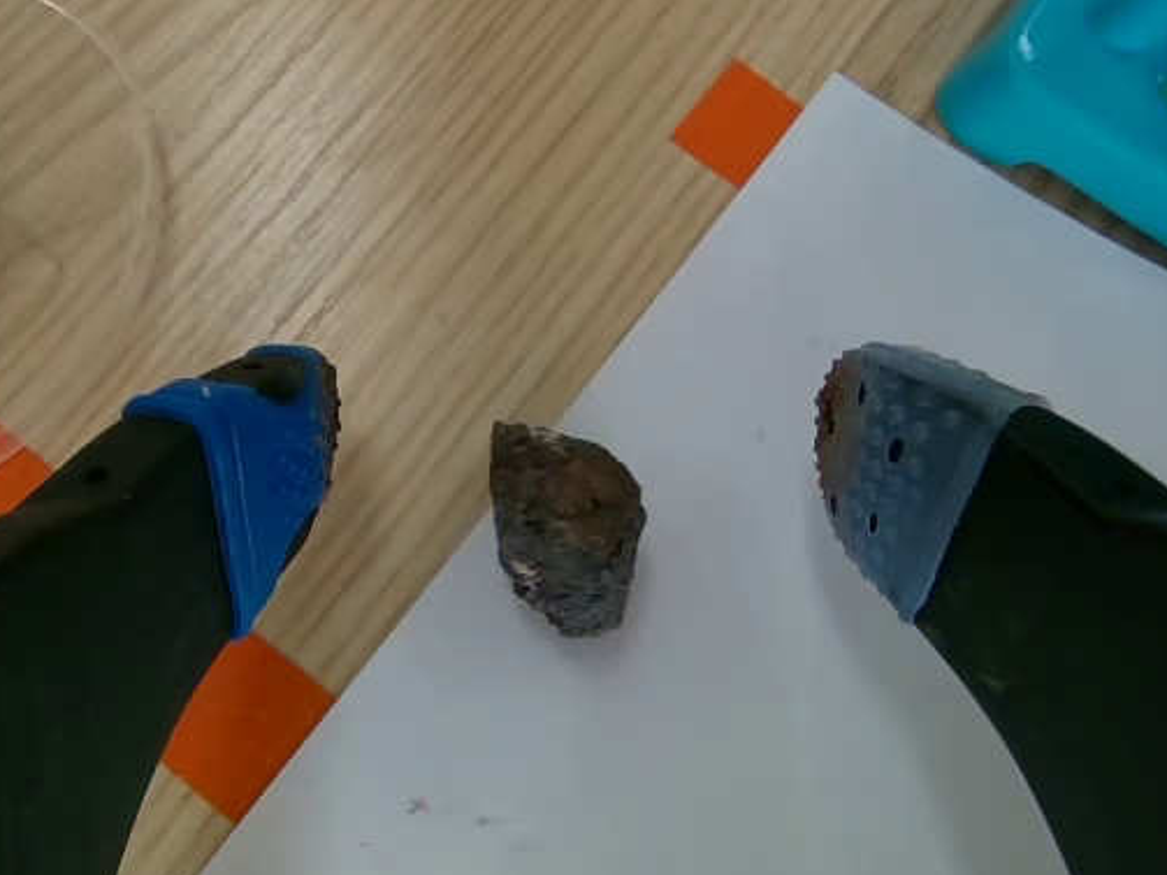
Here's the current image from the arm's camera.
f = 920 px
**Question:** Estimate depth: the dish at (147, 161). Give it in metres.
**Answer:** About 0.141 metres

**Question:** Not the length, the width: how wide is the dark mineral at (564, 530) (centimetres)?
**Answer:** About 1.8 centimetres

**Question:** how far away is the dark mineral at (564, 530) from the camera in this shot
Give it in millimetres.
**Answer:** About 107 millimetres

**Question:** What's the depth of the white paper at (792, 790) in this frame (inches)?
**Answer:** About 4.7 inches

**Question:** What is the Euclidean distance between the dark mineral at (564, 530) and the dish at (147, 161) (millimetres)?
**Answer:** About 88 millimetres

